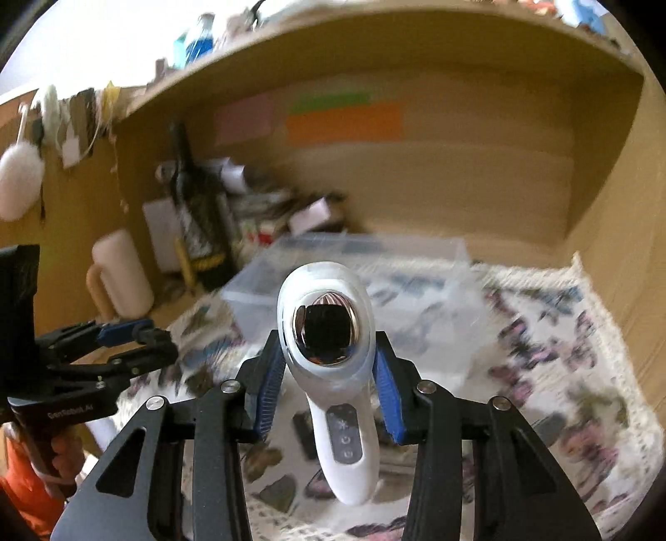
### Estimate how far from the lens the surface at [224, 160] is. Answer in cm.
35.2 cm

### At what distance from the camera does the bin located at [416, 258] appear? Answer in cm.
37.5 cm

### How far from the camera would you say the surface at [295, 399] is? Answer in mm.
219 mm

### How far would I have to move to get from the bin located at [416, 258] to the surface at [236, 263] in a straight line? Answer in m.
0.305 m

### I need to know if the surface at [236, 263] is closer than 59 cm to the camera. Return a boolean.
true

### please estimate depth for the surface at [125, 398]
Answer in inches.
8.3 in

